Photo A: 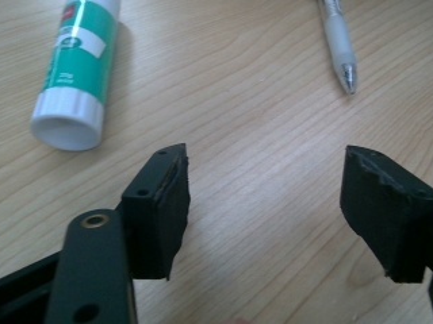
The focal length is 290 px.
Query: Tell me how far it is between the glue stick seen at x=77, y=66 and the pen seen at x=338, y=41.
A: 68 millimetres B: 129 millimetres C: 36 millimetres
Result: B
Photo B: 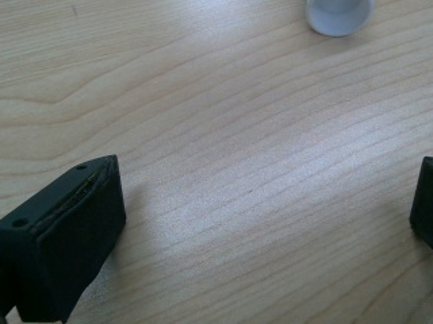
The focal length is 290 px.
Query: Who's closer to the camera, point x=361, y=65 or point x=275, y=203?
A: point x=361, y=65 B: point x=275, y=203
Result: B
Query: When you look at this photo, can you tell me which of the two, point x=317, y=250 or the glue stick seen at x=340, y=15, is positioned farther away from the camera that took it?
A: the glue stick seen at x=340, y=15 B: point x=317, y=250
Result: A
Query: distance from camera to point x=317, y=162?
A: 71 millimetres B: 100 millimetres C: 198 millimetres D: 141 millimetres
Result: B
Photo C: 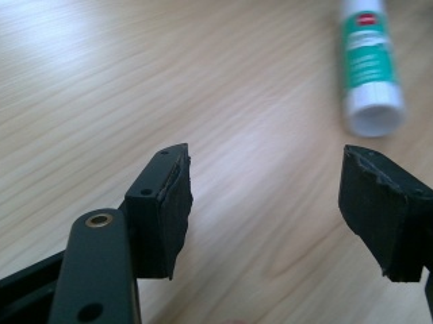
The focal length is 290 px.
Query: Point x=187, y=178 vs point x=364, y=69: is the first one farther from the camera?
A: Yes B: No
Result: B
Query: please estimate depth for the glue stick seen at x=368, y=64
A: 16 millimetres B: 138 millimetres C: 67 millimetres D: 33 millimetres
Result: B
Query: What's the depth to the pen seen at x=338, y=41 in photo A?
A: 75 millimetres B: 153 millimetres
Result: B
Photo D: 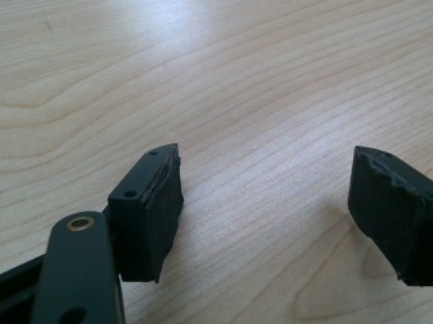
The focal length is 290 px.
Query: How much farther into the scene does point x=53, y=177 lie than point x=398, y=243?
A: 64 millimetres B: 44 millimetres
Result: B
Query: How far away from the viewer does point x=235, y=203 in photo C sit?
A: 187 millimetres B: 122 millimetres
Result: B
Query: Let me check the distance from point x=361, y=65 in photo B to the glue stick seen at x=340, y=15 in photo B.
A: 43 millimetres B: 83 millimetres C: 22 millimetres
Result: C
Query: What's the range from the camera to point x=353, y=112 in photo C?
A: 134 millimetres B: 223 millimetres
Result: A
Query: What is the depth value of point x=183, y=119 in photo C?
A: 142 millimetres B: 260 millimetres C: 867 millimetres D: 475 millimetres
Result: A
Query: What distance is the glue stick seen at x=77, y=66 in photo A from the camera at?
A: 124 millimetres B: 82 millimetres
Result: A
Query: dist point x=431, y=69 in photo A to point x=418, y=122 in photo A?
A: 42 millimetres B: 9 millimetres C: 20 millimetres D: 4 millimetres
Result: A
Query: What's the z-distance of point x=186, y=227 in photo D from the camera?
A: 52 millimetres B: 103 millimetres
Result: B
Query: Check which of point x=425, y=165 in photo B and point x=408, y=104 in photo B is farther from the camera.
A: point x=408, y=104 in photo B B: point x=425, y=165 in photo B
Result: A
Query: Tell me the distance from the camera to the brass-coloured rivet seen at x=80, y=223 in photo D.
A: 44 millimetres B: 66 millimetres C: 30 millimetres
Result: B
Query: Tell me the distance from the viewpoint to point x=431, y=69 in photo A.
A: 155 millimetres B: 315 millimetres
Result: A
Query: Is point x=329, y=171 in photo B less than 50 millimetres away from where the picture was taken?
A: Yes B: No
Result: B
